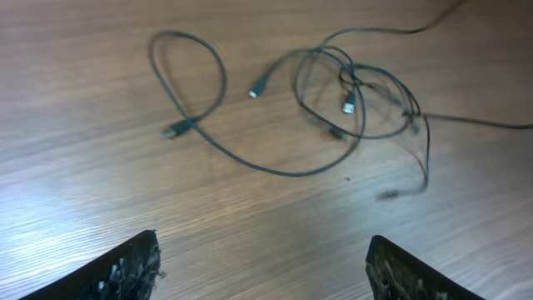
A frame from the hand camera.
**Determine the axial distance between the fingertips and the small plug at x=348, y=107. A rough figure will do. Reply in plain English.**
Depth-wise, along the approach, the small plug at x=348, y=107 lies in front of the fingers by 0.34 m.

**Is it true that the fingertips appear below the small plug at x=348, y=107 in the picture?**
Yes.

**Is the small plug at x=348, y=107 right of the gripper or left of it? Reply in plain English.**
Relative to the end effector, the small plug at x=348, y=107 falls on the right.

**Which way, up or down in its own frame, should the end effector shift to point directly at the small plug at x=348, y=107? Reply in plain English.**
In the gripper's own frame, the vertical direction toward the small plug at x=348, y=107 is down.

